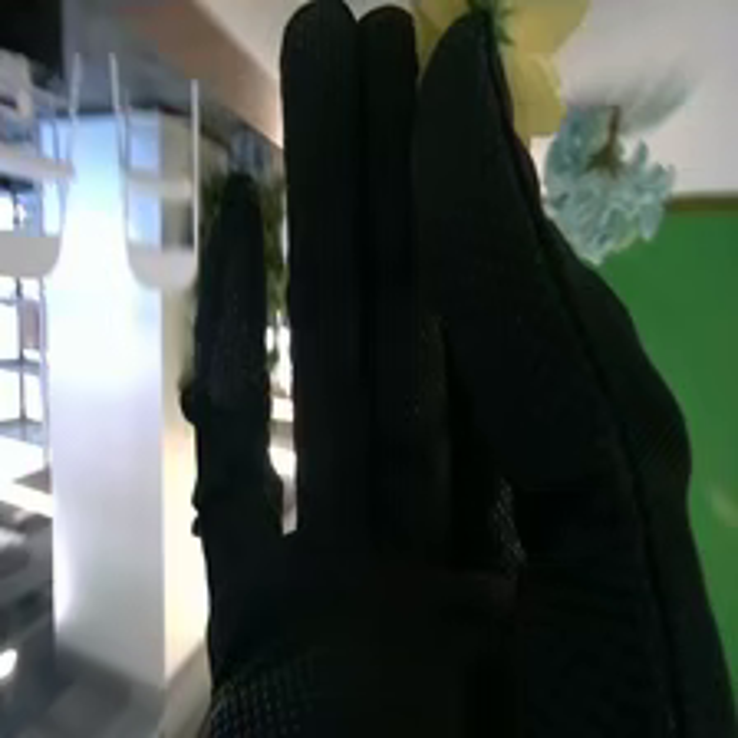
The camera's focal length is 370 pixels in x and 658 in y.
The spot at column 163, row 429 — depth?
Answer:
Approximately 2.651 m.
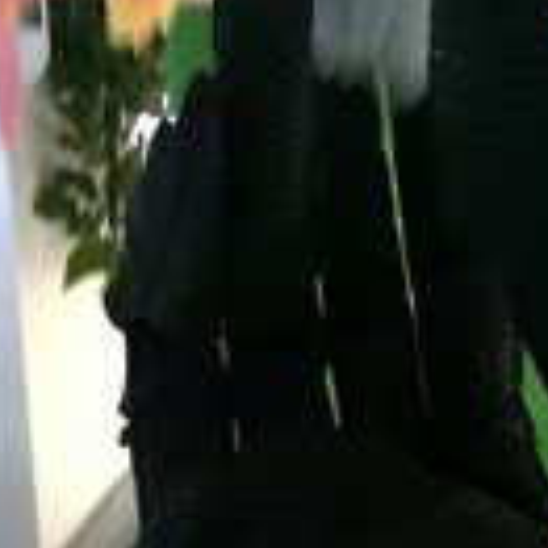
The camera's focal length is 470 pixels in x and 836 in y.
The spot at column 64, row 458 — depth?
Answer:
Approximately 3.254 m.
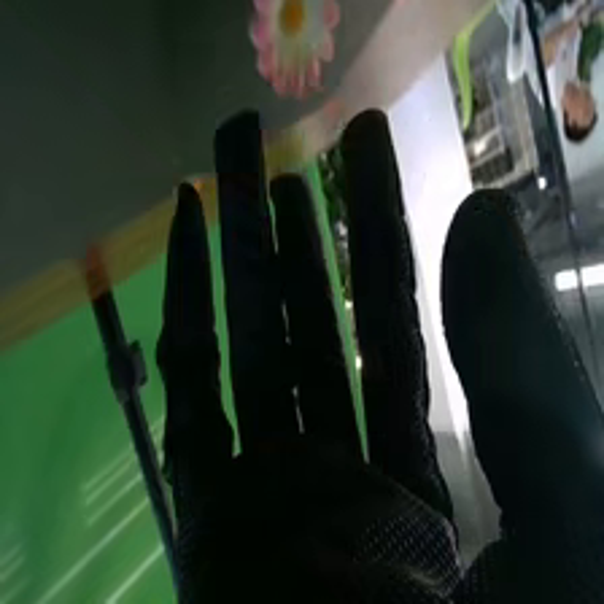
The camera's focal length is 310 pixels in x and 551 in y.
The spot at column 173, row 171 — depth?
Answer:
Approximately 0.209 m.
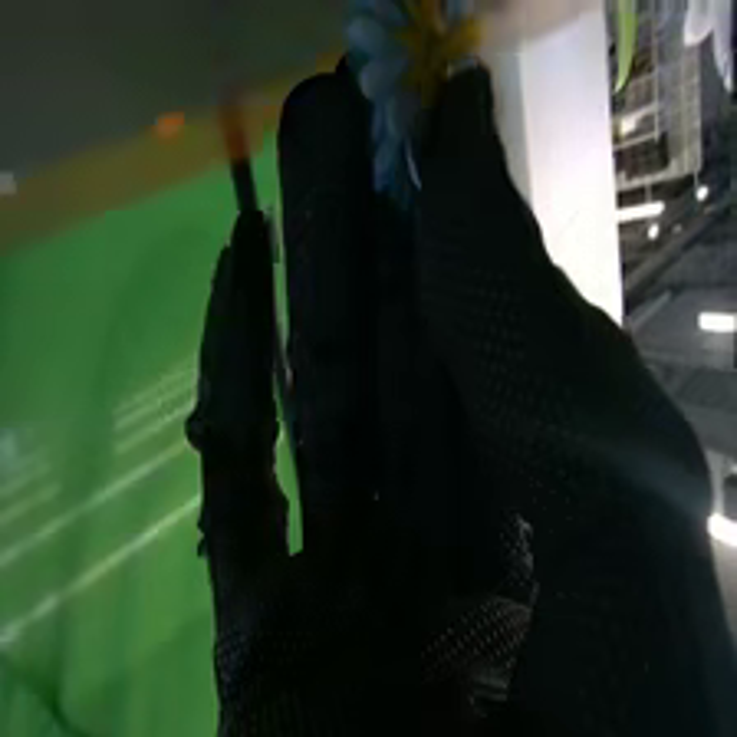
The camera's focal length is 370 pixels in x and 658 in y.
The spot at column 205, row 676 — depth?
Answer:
Approximately 1.239 m.
